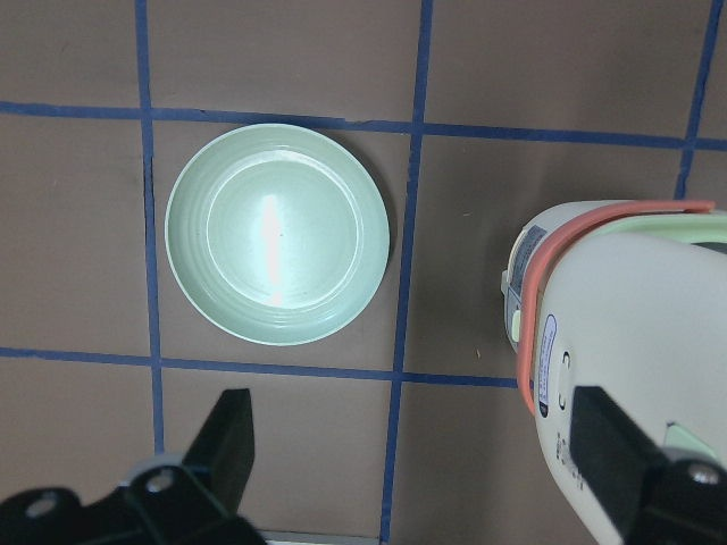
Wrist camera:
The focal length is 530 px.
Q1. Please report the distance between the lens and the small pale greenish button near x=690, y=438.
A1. 0.208 m

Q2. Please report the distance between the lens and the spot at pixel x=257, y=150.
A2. 0.477 m

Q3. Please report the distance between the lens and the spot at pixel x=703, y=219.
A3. 0.307 m

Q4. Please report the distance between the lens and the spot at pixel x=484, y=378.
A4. 0.515 m

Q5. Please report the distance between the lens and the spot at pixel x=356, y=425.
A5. 0.527 m

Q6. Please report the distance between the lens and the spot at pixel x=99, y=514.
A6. 0.097 m

